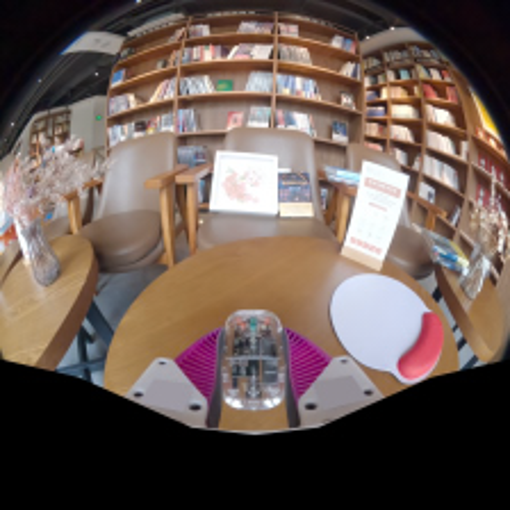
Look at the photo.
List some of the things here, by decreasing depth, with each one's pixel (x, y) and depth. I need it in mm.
- dark book: [340, 130]; 1586 mm
- brown leather chair: [294, 151]; 886 mm
- dark book: [294, 190]; 859 mm
- white framed picture: [247, 183]; 858 mm
- brown leather chair: [133, 226]; 728 mm
- brown leather chair: [408, 251]; 680 mm
- white sign: [381, 190]; 329 mm

